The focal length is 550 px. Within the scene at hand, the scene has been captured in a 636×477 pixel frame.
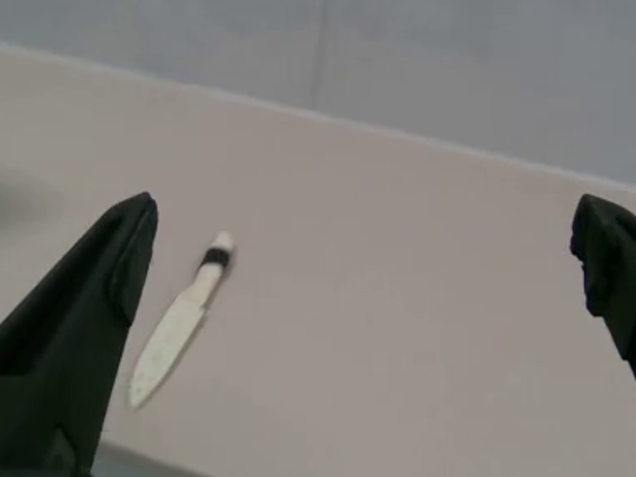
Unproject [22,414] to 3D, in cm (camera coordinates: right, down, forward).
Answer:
(-3.9, 2.3, 7.4)

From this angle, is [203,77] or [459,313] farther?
[203,77]

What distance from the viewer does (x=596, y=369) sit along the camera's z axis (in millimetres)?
445

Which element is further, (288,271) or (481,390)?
(288,271)

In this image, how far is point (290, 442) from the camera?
0.365 m

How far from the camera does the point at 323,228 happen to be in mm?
545

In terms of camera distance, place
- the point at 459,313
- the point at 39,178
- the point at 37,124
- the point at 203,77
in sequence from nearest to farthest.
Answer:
the point at 459,313 < the point at 39,178 < the point at 37,124 < the point at 203,77

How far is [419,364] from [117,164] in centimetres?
38.3

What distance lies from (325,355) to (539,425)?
164mm

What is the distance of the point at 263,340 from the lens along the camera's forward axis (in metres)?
0.428

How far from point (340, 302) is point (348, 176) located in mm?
201

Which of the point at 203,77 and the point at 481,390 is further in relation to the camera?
the point at 203,77

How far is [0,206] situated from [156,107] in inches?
9.93

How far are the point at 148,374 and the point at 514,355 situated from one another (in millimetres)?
285

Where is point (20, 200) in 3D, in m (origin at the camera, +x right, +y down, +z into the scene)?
(-0.286, -0.037, 0.533)

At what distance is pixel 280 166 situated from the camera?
626 millimetres

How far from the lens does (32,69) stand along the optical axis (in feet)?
2.543

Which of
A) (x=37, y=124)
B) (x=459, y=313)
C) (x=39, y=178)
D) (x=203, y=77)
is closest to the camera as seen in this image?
(x=459, y=313)

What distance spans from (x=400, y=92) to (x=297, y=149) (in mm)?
206

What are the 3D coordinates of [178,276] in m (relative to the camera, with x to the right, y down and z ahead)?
(-0.118, 0.033, 0.470)

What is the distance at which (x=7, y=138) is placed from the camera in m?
0.619

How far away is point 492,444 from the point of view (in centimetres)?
38.0

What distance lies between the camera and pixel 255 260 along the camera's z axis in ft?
1.635
